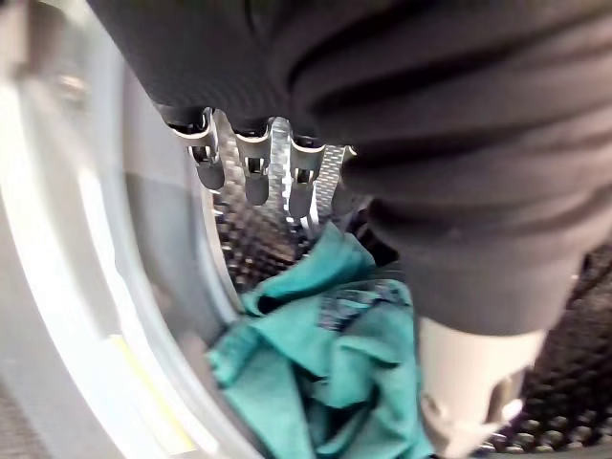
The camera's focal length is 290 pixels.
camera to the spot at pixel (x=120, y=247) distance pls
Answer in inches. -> 6 in
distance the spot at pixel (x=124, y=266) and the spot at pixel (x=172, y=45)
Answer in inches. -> 4 in
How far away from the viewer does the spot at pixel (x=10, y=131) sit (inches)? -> 5 in
